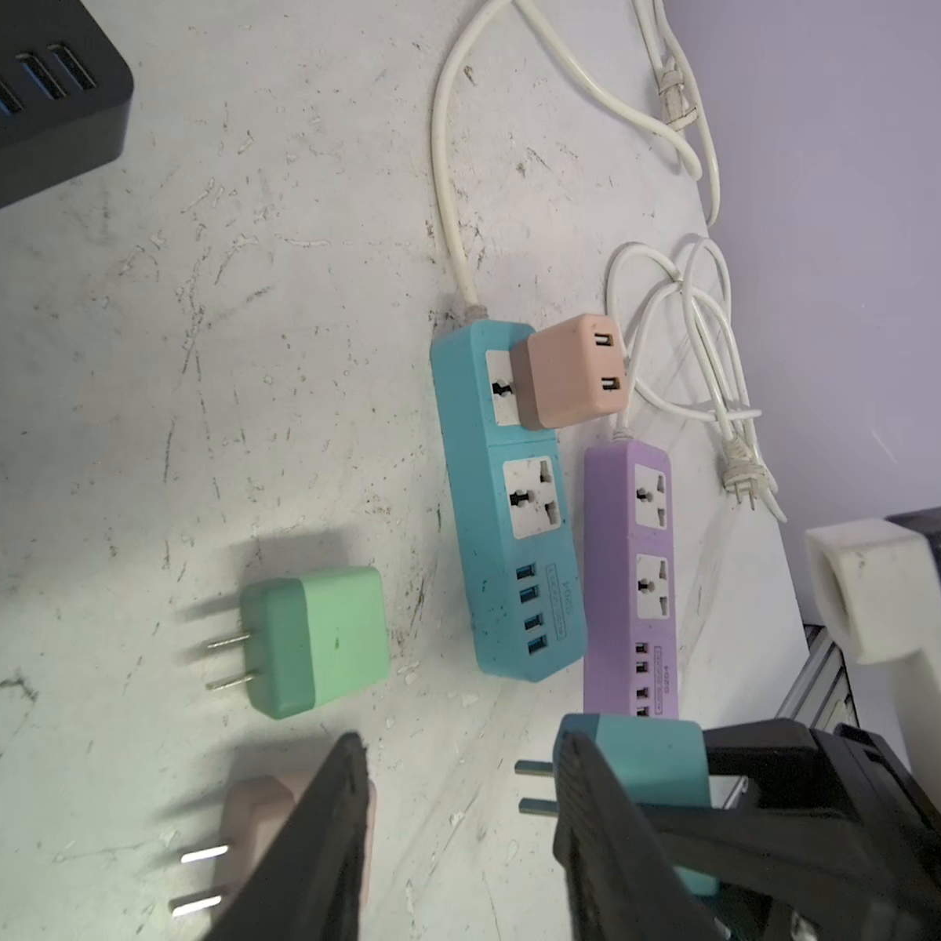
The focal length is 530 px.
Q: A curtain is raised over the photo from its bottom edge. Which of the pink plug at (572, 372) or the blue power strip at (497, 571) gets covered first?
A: the blue power strip
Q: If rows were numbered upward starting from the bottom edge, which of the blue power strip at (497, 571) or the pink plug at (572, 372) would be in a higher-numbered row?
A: the pink plug
